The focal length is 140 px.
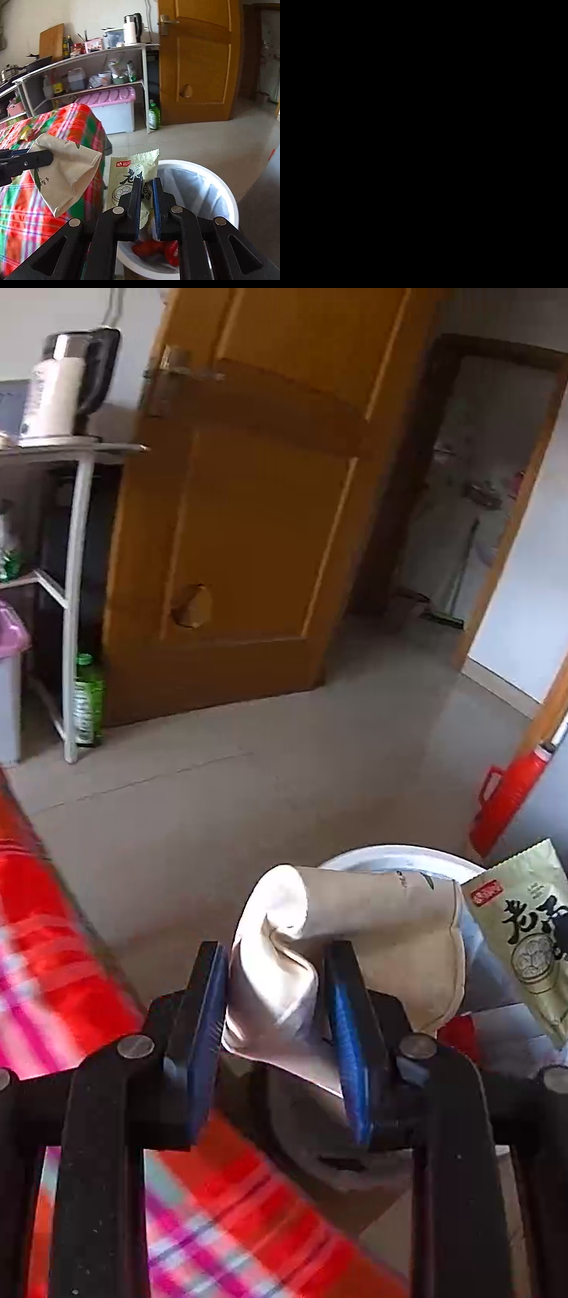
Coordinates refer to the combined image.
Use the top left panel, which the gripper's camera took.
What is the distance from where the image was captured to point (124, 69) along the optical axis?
1.134 m

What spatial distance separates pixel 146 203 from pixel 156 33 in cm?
145.3

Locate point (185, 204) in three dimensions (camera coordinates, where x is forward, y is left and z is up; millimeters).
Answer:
(338, -122, -172)

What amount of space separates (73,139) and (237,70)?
1.433 meters

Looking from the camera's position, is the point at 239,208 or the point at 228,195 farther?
the point at 239,208

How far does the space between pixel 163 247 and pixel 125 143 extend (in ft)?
3.015

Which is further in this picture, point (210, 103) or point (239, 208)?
point (210, 103)

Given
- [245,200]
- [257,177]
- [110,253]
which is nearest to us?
[110,253]

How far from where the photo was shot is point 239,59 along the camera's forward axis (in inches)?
35.93

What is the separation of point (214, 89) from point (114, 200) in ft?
4.314

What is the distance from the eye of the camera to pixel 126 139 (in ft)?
3.845

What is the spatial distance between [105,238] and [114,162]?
0.112 m

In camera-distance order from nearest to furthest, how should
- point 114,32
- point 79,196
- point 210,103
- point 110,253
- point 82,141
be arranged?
point 110,253
point 79,196
point 82,141
point 114,32
point 210,103

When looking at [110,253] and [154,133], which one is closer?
[110,253]

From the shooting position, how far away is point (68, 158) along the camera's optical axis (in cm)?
14.5

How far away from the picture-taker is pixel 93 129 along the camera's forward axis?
1.532 ft

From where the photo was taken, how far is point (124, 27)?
70.8 centimetres

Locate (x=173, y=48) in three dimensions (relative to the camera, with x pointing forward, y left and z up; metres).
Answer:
(0.893, -0.251, 0.704)

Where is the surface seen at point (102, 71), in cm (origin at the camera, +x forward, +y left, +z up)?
(125.6, 37.2, 68.2)

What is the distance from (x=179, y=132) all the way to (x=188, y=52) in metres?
0.689

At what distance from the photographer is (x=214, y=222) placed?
0.057 metres

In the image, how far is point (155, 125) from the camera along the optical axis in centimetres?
121.0

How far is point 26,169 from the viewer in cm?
11.5
